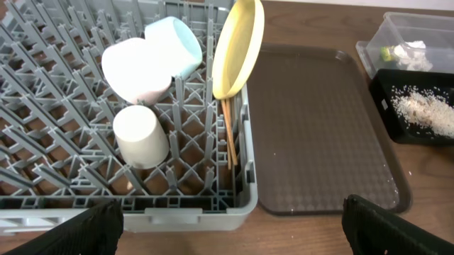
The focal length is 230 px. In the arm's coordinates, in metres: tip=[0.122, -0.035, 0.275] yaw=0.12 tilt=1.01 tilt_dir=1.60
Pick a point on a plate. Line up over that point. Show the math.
Plate: at (237, 45)
Spot straight below the gripper: (200, 249)
Offset right in the image ≈ 0.043 m
Offset up in the image ≈ 0.335 m
Image right, in the arm's axes = (cos(yaw), sin(yaw)) = (cos(0.12), sin(0.12)) = (0.993, 0.120)
Image up, in the arm's axes = (-sin(yaw), cos(yaw)) = (-0.120, 0.993)
Move = offset right · image right + offset up · image up = 0.043 · (0.993, 0.120) + 0.335 · (-0.120, 0.993) = (0.002, 0.338) m
New position = tip + move = (0.122, -0.035) + (0.002, 0.338) = (0.124, 0.303) m
Length of the move = √(0.002² + 0.338²) = 0.338 m
Lined up to begin with (within 0.02 m)? 0.338 ≥ 0.02, so no
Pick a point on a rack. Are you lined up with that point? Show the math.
Rack: at (42, 149)
Spot straight below the gripper: (200, 249)
Offset right in the image ≈ -0.261 m
Offset up in the image ≈ 0.136 m
Image right, in the arm's axes = (cos(yaw), sin(yaw)) = (cos(0.12), sin(0.12)) = (0.993, 0.120)
Image up, in the arm's axes = (-sin(yaw), cos(yaw)) = (-0.120, 0.993)
Move = offset right · image right + offset up · image up = -0.261 · (0.993, 0.120) + 0.136 · (-0.120, 0.993) = (-0.275, 0.104) m
New position = tip + move = (0.122, -0.035) + (-0.275, 0.104) = (-0.153, 0.069) m
Length of the move = √((-0.275)² + 0.104²) = 0.294 m
Lined up (within 0.02 m)? 0.294 ≥ 0.02, so no
